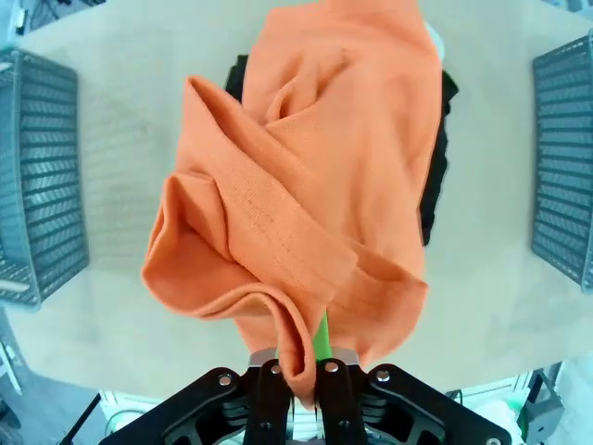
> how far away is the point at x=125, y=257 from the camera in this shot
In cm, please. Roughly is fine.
41 cm.
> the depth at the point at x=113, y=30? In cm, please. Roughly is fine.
33 cm.
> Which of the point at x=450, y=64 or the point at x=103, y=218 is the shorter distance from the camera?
The point at x=450, y=64.
